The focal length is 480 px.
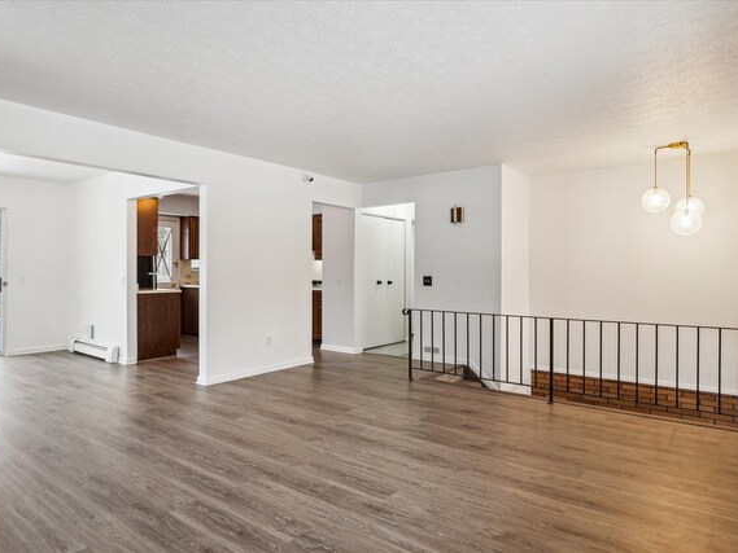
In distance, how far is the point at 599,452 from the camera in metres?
3.38

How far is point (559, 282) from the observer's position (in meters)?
6.65

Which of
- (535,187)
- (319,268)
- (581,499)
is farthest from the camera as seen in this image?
(319,268)

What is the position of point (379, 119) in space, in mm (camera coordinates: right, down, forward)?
(88, -1355, 4144)

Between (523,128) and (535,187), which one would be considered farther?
(535,187)

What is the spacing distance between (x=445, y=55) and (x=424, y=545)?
267cm

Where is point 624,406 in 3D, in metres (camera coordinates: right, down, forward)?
(3.10, 1.58, 5.92)

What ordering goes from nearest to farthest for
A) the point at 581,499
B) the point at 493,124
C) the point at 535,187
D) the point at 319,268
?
the point at 581,499
the point at 493,124
the point at 535,187
the point at 319,268

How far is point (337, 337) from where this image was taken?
7.54 m

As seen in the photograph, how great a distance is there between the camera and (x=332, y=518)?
2455 millimetres

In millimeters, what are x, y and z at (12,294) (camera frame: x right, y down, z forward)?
(-5376, 272, 7092)

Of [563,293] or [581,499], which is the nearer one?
[581,499]

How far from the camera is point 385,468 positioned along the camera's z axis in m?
3.09

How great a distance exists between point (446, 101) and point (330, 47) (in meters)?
1.24

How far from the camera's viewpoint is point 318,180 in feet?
21.7

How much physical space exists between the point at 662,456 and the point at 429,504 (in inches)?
71.4

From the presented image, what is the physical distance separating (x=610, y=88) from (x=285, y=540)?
3573 millimetres

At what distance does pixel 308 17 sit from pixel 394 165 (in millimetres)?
3547

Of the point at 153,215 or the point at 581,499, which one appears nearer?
the point at 581,499

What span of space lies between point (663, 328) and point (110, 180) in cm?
766

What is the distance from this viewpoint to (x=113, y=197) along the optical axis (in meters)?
6.77

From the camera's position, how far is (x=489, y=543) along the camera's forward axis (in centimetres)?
225

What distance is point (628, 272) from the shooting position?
6.16 m
